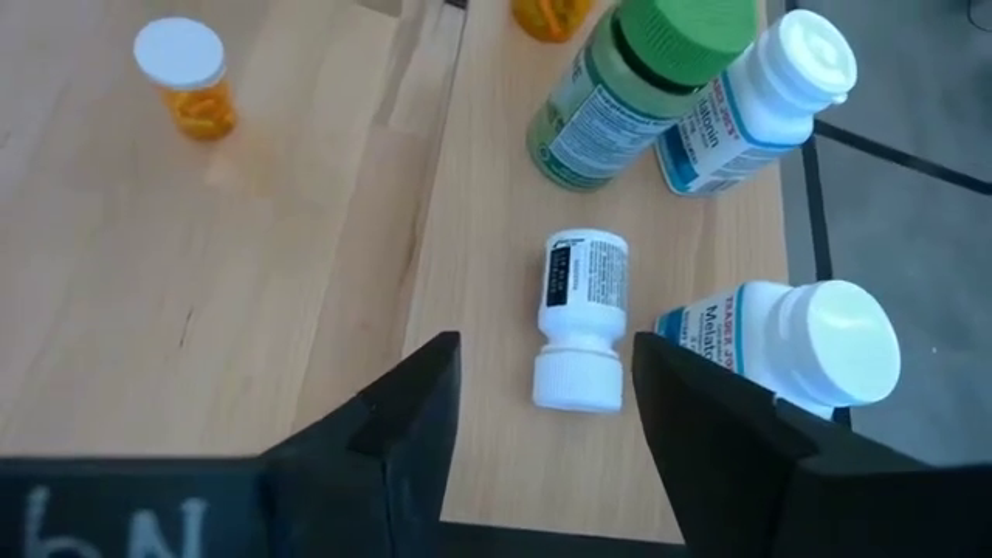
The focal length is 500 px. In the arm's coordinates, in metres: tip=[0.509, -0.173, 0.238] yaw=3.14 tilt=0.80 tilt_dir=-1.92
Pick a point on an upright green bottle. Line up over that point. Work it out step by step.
Upright green bottle: at (634, 86)
Spot straight below the gripper: (384, 439)
Gap right in the image: about 0.048 m
Gap up in the image: about 0.105 m
Image right, in the arm's axes = (cos(yaw), sin(yaw)) = (cos(3.14), sin(3.14)) = (-1.000, 0.002)
Image up, in the arm's axes = (-sin(yaw), cos(yaw)) = (-0.002, -1.000)
Move = gap right * image right + gap up * image up = 0.048 * (-1.000, 0.002) + 0.105 * (-0.002, -1.000) = (-0.048, -0.105) m
Goal = tip + move = (0.509, -0.173) + (-0.048, -0.105) = (0.461, -0.278) m
Distance to move = sqrt((-0.048)^2 + (-0.105)^2) = 0.115 m
Lined up before the move (within 0.02 m)? 0.115 >= 0.02, so no
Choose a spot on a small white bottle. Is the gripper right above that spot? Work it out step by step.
Small white bottle: at (578, 320)
Spot straight below the gripper: (384, 439)
Gap right in the image: about 0.042 m
Gap up in the image: about 0.030 m
Image right, in the arm's axes = (cos(yaw), sin(yaw)) = (cos(3.14), sin(3.14)) = (-1.000, 0.002)
Image up, in the arm's axes = (-sin(yaw), cos(yaw)) = (-0.002, -1.000)
Move = gap right * image right + gap up * image up = 0.042 * (-1.000, 0.002) + 0.030 * (-0.002, -1.000) = (-0.042, -0.030) m
Goal = tip + move = (0.509, -0.173) + (-0.042, -0.030) = (0.467, -0.203) m
Distance to move = sqrt((-0.042)^2 + (-0.030)^2) = 0.052 m
Lined up (within 0.02 m)? 0.052 >= 0.02, so no
